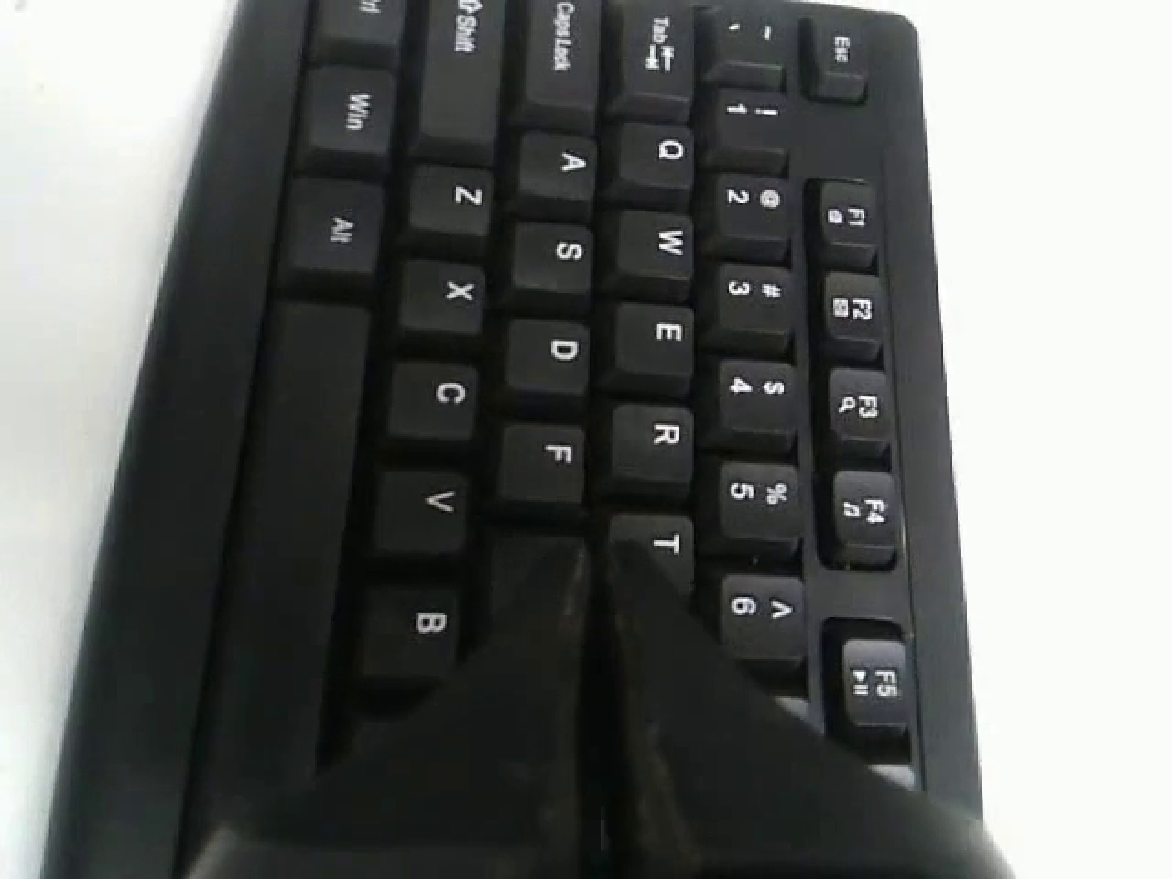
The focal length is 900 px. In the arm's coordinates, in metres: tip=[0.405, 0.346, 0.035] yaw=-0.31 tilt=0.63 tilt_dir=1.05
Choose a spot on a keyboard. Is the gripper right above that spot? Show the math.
Keyboard: at (535, 275)
Going straight down, the gripper lands at: (566, 651)
Error right in the picture ~ -0.006 m
Error up in the picture ~ 0.066 m
Picture right, in the arm's axes = (cos(yaw), sin(yaw)) = (cos(-0.31), sin(-0.31)) = (0.952, -0.305)
Picture up, in the arm's axes = (-sin(yaw), cos(yaw)) = (0.305, 0.952)
Move = error right * picture right + error up * picture up = -0.006 * (0.952, -0.305) + 0.066 * (0.305, 0.952) = (0.014, 0.065) m
Goal = tip + move = (0.405, 0.346) + (0.014, 0.065) = (0.419, 0.411) m
Distance to move = sqrt(0.014**2 + 0.065**2) = 0.066 m
Lined up (within 0.02 m)? 0.066 >= 0.02, so no
